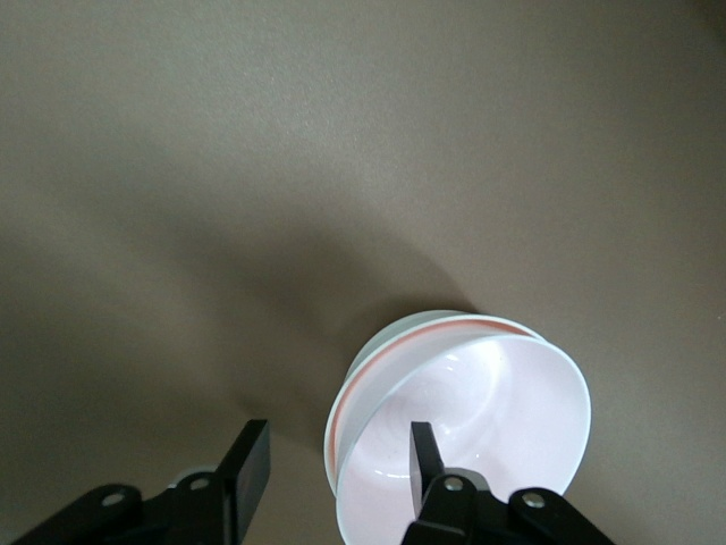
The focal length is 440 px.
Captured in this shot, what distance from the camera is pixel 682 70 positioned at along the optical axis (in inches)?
8.58

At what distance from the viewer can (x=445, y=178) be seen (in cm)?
21.4

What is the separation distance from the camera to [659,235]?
0.772 feet

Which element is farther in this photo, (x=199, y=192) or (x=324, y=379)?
(x=324, y=379)

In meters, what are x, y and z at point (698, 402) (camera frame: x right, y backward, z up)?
(0.200, -0.263, -0.075)

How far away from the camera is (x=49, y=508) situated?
0.223 metres

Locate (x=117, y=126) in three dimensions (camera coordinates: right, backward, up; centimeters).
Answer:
(-10.9, -19.0, 6.6)

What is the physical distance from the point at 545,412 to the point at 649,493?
0.134 meters

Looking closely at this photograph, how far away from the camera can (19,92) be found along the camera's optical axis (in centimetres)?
18.3

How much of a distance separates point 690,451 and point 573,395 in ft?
0.472

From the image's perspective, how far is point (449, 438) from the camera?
0.228m

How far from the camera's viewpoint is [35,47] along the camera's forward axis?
0.180 meters

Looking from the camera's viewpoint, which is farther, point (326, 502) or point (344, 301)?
point (326, 502)

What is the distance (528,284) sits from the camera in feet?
0.760

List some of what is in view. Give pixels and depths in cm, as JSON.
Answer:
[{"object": "pink bowl", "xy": [487, 420], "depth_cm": 22.6}]

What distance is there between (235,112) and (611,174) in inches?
7.41

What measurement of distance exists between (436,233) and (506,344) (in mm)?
63
